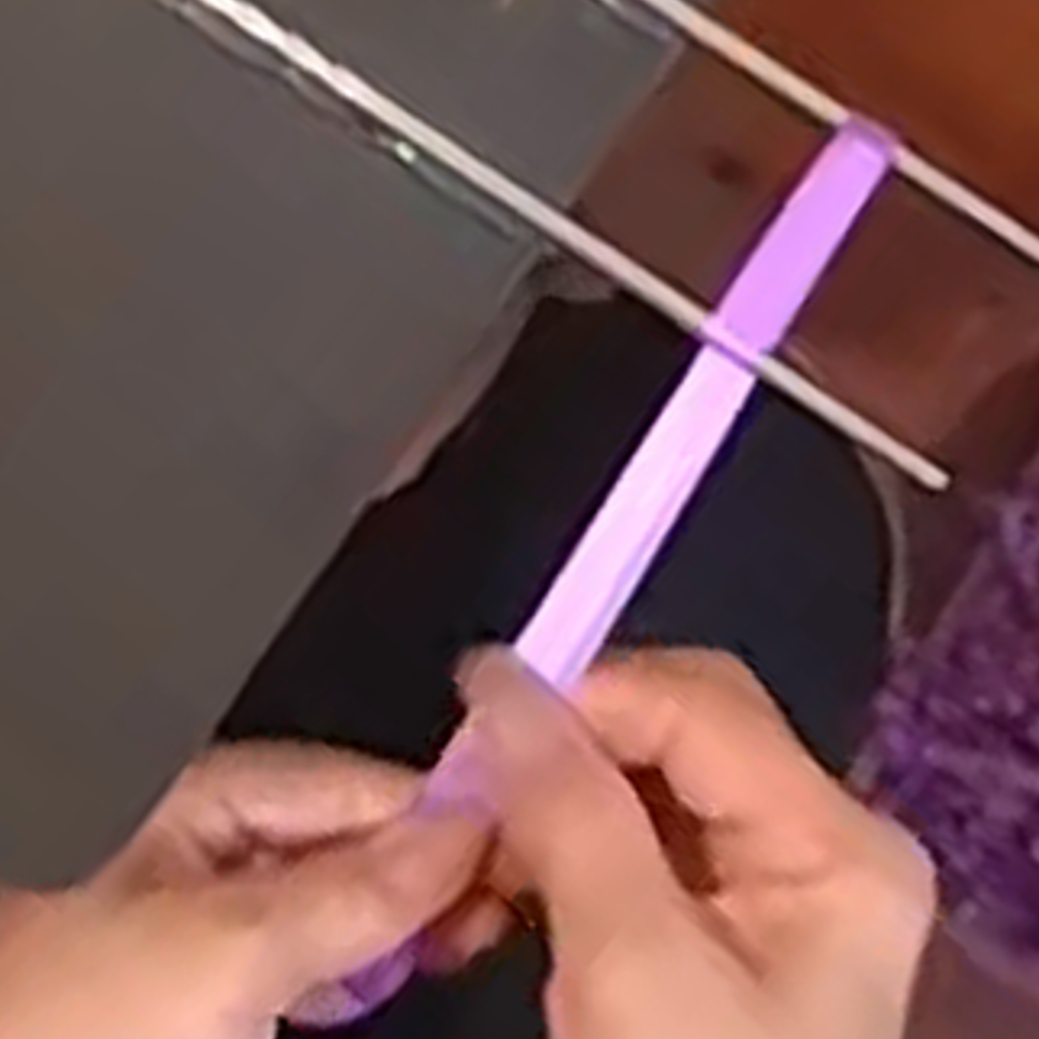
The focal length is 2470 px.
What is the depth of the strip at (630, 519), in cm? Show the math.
Edge pixels: (865, 128), (335, 1026)
Actual span ≈ 19.1 cm
Apparent span = √((865 − 335)² + (1026 − 128)²) = 1043 px
Distance from the camera = focal length × actual span / apparent span = 2470 × 19.1 / 1043 = 45.2 cm
